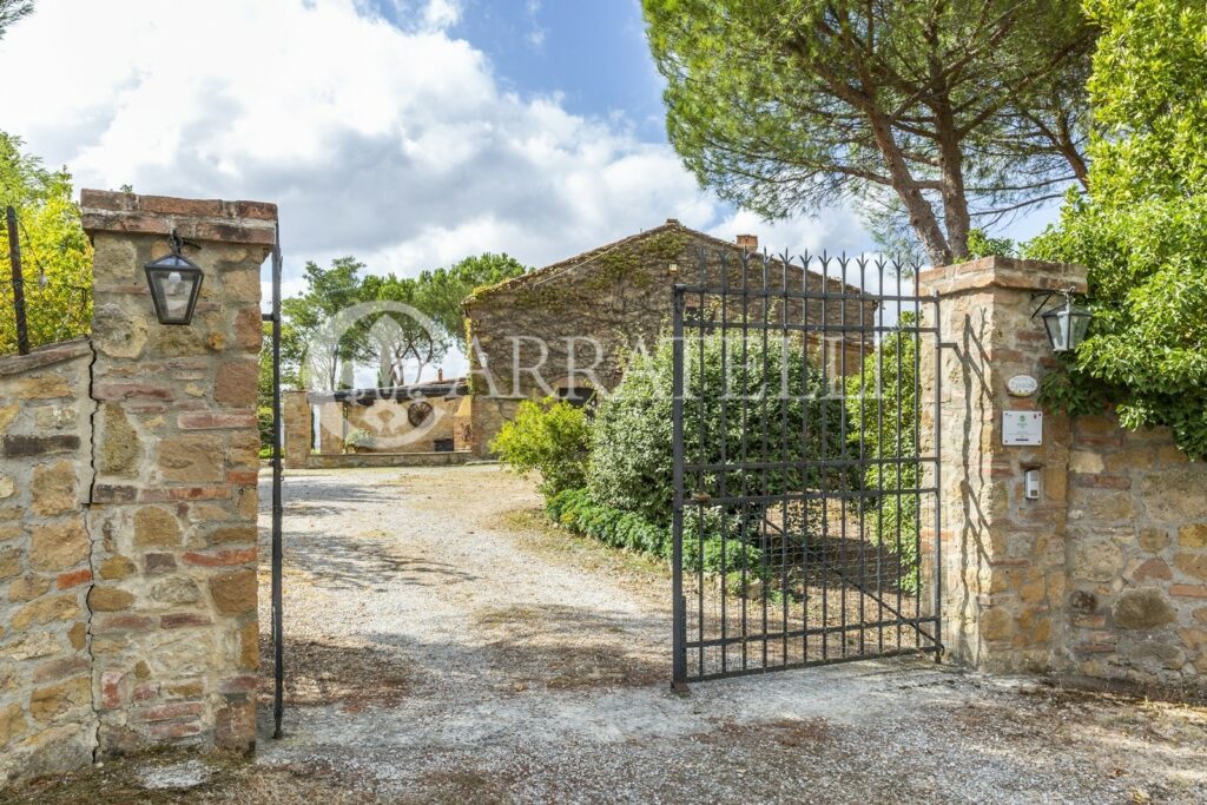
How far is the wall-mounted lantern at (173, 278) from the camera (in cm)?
303.7
